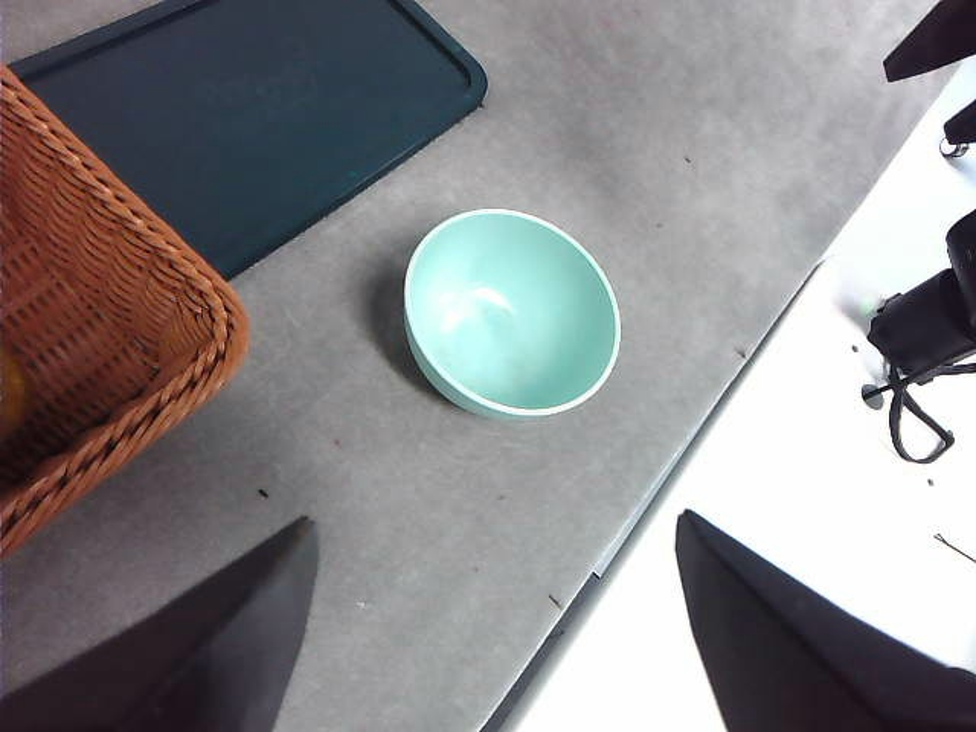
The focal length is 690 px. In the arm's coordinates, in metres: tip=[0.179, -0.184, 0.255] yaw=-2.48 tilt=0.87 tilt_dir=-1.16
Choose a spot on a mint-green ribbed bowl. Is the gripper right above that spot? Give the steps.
Mint-green ribbed bowl: pixel (514, 313)
Spot straight below the gripper: (363, 656)
Error right in the image ≈ 0.074 m
Error up in the image ≈ 0.192 m
Image right, in the arm's axes = (cos(yaw), sin(yaw)) = (cos(-2.48), sin(-2.48)) = (-0.789, -0.614)
Image up, in the arm's axes = (-sin(yaw), cos(yaw)) = (0.614, -0.789)
Move = error right × image right + error up × image up = 0.074 × (-0.789, -0.614) + 0.192 × (0.614, -0.789) = (0.060, -0.197) m
Goal = tip + move = (0.179, -0.184) + (0.060, -0.197) = (0.239, -0.381) m
Distance to move = √(0.060² + (-0.197)²) = 0.206 m
Lined up (within 0.02 m)? 0.206 ≥ 0.02, so no
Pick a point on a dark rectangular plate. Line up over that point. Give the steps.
Dark rectangular plate: pixel (261, 107)
Spot straight below the gripper: (363, 656)
Error right in the image ≈ -0.088 m
Error up in the image ≈ 0.302 m
Image right, in the arm's axes = (cos(yaw), sin(yaw)) = (cos(-2.48), sin(-2.48)) = (-0.789, -0.614)
Image up, in the arm's axes = (-sin(yaw), cos(yaw)) = (0.614, -0.789)
Move = error right × image right + error up × image up = -0.088 × (-0.789, -0.614) + 0.302 × (0.614, -0.789) = (0.255, -0.184) m
Goal = tip + move = (0.179, -0.184) + (0.255, -0.184) = (0.434, -0.368) m
Distance to move = √(0.255² + (-0.184)²) = 0.314 m
Lined up to begin with (within 0.02 m)? 0.314 ≥ 0.02, so no
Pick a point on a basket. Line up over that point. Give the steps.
Basket: pixel (92, 292)
Spot straight below the gripper: (363, 656)
Error right in the image ≈ -0.145 m
Error up in the image ≈ 0.157 m
Image right, in the arm's axes = (cos(yaw), sin(yaw)) = (cos(-2.48), sin(-2.48)) = (-0.789, -0.614)
Image up, in the arm's axes = (-sin(yaw), cos(yaw)) = (0.614, -0.789)
Move = error right × image right + error up × image up = -0.145 × (-0.789, -0.614) + 0.157 × (0.614, -0.789) = (0.211, -0.035) m
Goal = tip + move = (0.179, -0.184) + (0.211, -0.035) = (0.390, -0.219) m
Distance to move = √(0.211² + (-0.035)²) = 0.214 m
Lined up to begin with (within 0.02 m)? 0.214 ≥ 0.02, so no
